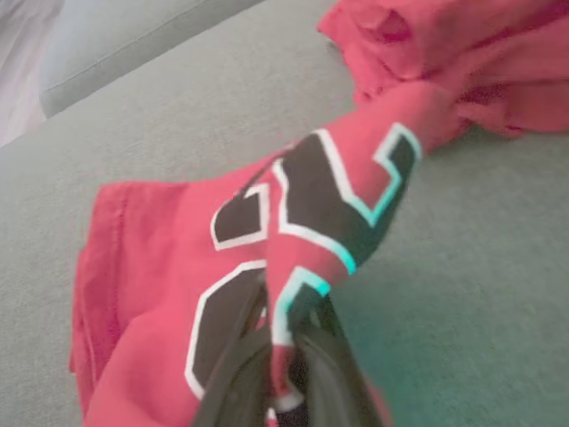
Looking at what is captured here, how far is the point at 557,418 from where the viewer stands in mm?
135

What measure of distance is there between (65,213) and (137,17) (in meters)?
0.420

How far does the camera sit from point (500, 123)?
0.190 metres

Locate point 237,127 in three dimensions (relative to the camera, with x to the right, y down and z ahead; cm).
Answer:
(-3.3, -6.1, 27.8)

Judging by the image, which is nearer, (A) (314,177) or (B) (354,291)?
(A) (314,177)

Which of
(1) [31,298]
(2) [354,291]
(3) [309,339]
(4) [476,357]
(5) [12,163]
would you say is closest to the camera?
(3) [309,339]

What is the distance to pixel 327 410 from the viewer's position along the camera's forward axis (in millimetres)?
62

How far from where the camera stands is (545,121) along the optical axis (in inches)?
7.42

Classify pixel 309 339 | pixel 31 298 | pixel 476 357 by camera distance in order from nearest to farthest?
1. pixel 309 339
2. pixel 476 357
3. pixel 31 298

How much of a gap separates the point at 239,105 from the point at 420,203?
0.159m

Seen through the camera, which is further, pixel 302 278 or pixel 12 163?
pixel 12 163

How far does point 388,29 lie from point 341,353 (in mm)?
163

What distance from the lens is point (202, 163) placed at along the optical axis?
26.8 cm

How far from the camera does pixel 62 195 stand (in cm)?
31.1

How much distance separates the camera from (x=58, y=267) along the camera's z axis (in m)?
0.263

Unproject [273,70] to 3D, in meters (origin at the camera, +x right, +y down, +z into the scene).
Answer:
(-0.008, -0.108, 0.304)

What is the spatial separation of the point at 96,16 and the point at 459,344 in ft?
2.347

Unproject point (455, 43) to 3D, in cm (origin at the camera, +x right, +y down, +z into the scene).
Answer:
(7.2, -7.2, 16.9)

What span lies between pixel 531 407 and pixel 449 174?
112 mm

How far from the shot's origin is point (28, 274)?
0.891ft

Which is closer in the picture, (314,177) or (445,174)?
(314,177)

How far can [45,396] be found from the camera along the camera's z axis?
0.213 metres

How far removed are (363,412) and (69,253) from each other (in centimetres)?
26.4
